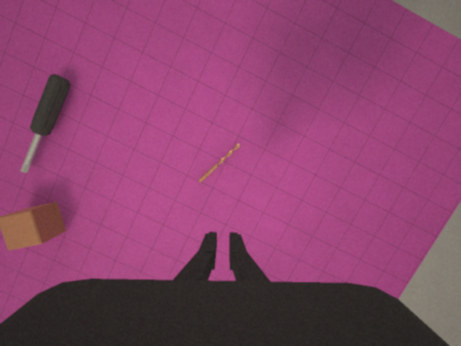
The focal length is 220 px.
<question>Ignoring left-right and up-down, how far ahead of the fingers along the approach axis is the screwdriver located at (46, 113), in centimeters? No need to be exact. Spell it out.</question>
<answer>eight centimetres</answer>
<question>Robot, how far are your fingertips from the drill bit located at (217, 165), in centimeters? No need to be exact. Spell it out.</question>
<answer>ten centimetres</answer>
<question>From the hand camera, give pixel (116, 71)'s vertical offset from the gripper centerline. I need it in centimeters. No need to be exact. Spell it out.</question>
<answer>fourteen centimetres up</answer>
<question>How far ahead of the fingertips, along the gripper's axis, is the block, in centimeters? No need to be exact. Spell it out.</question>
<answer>six centimetres</answer>
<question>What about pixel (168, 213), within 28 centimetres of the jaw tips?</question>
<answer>yes</answer>
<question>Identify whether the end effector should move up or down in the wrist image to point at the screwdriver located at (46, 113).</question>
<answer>up</answer>
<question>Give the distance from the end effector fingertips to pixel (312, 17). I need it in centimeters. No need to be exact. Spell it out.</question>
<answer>twenty-four centimetres</answer>
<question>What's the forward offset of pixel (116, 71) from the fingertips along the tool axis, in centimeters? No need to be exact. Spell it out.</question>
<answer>ten centimetres</answer>
